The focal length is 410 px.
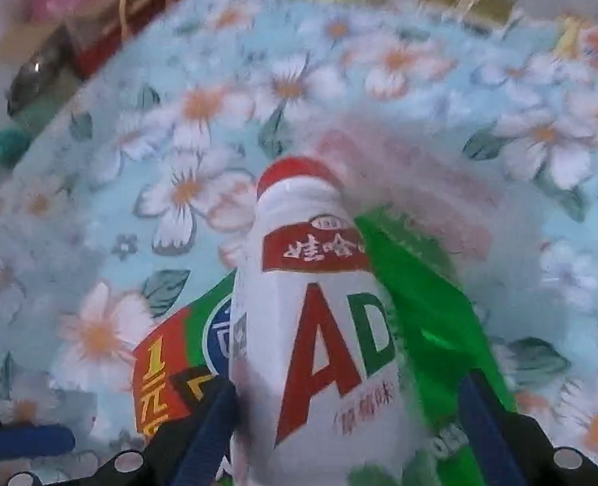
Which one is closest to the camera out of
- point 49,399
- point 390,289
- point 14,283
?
point 390,289

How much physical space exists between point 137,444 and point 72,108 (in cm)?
28.3

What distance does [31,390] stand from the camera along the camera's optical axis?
0.195 metres

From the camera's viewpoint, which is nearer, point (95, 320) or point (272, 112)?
point (95, 320)

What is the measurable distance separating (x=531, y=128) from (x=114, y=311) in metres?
0.264

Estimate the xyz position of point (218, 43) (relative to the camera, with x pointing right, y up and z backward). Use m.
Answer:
(-0.067, 0.161, -0.295)

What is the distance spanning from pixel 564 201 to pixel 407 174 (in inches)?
3.57

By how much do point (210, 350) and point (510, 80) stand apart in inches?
9.74

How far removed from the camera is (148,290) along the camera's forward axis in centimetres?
21.0

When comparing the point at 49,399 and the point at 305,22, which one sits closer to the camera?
the point at 49,399

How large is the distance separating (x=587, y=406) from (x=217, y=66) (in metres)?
0.317

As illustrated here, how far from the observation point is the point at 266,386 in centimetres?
10.7

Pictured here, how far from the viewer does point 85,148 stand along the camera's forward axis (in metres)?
0.276

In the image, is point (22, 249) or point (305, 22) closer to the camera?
point (22, 249)

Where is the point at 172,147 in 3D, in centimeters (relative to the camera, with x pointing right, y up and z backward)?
(-8.3, 6.3, -25.2)

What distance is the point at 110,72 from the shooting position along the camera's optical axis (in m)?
0.317

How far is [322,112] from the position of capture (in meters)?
0.244

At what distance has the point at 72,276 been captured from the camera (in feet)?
0.734

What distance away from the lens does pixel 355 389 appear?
0.331ft

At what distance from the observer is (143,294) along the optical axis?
21.0 centimetres

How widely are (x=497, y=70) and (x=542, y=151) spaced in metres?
0.077

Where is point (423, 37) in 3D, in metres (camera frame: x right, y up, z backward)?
(0.088, 0.157, -0.266)

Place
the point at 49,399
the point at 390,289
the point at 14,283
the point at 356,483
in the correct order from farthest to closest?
1. the point at 14,283
2. the point at 49,399
3. the point at 390,289
4. the point at 356,483
